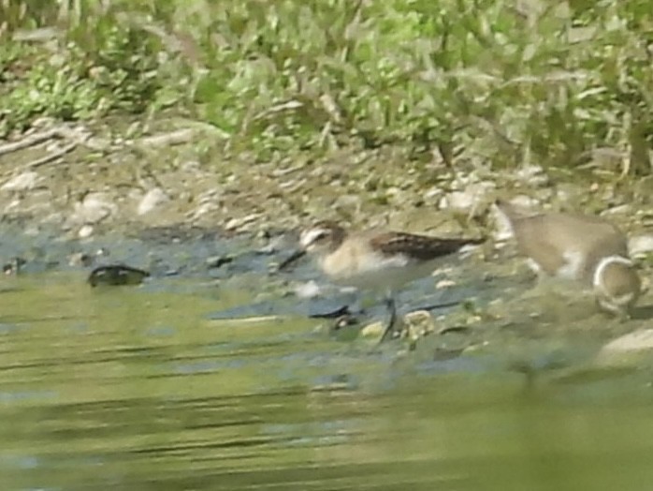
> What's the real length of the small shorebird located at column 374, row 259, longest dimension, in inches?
5.5
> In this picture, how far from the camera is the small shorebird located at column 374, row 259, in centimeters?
158.9
